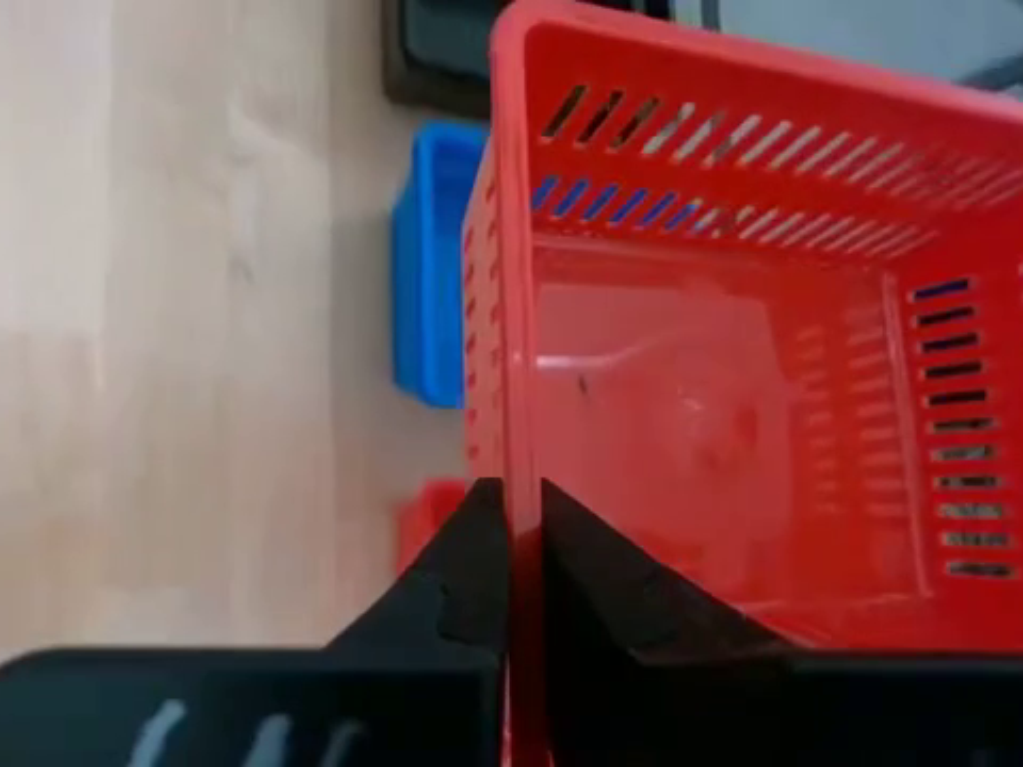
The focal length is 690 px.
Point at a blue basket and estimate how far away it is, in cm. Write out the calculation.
Location: (446, 152)
Endpoints: (420, 399), (444, 125)
Apparent span = √((444 − 420)² + (399 − 125)²) = 275 px
Actual span ≈ 10.9 cm
Distance = focal length × actual span / apparent span = 690 × 10.9 / 275 = 27.3 cm
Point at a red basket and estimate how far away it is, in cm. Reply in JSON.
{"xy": [791, 273], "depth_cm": 18.9}
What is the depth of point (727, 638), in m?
0.059
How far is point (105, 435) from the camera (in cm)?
26.5
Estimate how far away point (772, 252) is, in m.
0.184
